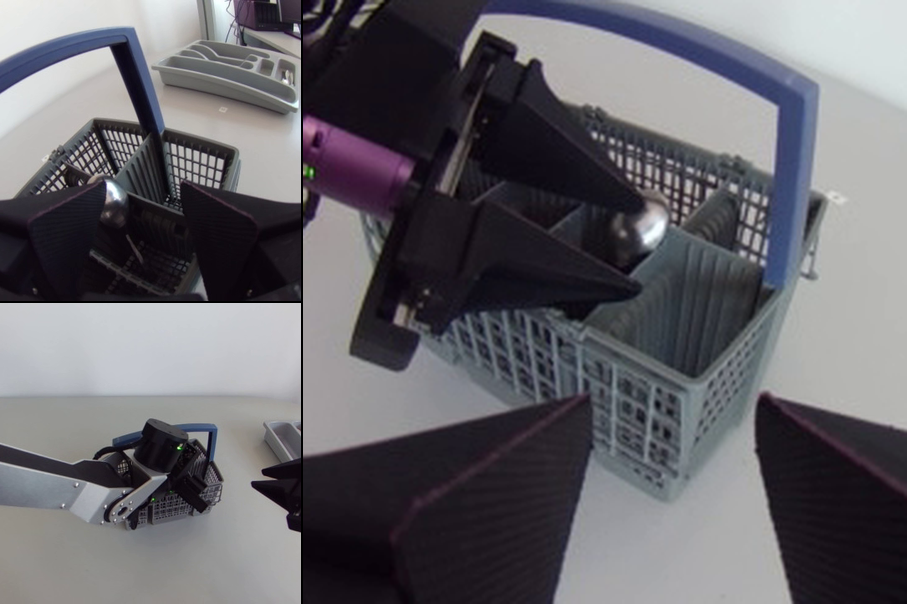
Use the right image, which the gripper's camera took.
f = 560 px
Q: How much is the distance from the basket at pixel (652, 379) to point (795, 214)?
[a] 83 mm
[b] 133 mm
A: [a] 83 mm
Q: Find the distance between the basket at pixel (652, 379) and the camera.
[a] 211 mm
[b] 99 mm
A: [a] 211 mm
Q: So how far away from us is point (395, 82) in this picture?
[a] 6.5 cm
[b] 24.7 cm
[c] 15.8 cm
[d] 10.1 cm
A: [c] 15.8 cm
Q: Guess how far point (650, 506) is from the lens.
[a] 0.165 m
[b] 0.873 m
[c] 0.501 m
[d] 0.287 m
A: [d] 0.287 m
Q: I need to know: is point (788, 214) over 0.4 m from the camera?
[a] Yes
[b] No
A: [b] No
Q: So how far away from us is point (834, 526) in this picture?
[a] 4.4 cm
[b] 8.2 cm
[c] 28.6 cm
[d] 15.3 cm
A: [b] 8.2 cm
